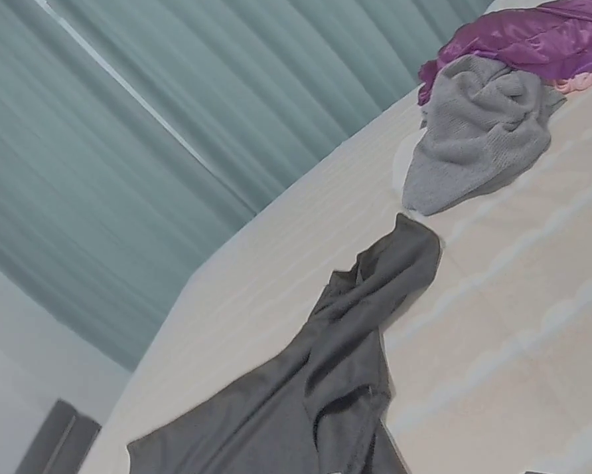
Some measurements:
is pixel (511, 356) more distant from the lens than pixel (366, 65)
Yes or no?
no
Find the depth of pixel (256, 372). Give it in m.
Looking through the camera, pixel (256, 372) is about 0.4 meters away.
Is pixel (273, 70) more remote from the camera than pixel (115, 183)? Yes or no?
no
From the camera, how far is pixel (66, 330) (m)?
Pixel (66, 330) has a depth from the camera of 2.2 meters.
Check: pixel (326, 83) nearer than 0.8 meters to camera? Yes or no?
no
Estimate the real-world distance between pixel (366, 65) and pixel (273, 70). Give it in m.
Pixel (366, 65) and pixel (273, 70) sit about 0.4 meters from each other.
